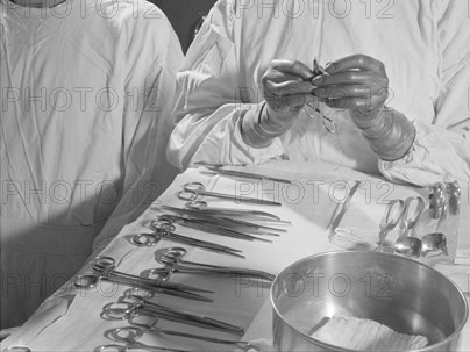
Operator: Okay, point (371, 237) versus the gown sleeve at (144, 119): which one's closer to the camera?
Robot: point (371, 237)
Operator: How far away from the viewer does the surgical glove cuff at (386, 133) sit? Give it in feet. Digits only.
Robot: 5.8
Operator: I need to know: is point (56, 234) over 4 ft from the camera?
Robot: yes
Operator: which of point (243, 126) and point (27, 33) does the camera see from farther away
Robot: point (27, 33)
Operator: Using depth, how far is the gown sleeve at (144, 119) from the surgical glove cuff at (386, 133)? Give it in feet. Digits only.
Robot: 1.7
